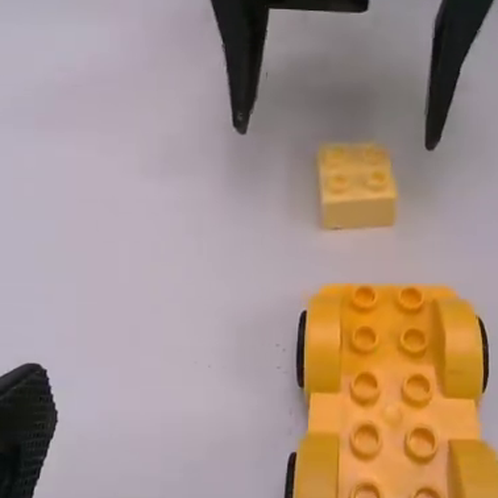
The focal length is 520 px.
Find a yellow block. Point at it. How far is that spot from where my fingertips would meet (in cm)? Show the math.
Where the fingertips would meet: pixel (301, 390), depth ≈ 9.5 cm
Yellow block: pixel (356, 189), depth ≈ 22.7 cm
Forward = object depth - fingertip depth = 22.7 - 9.5 = 13.2 cm
Right of the fingertips ≈ 2.5 cm
Down from the fingertips ≈ -4.1 cm
Straight-line distance = sqrt(forward^2 + right^2 + down^2) = sqrt(13.2^2 + 2.5^2 + (-4.1)^2) = 14.0 cm
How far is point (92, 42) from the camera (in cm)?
36.3
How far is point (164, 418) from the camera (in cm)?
18.0
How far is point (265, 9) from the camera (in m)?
0.24
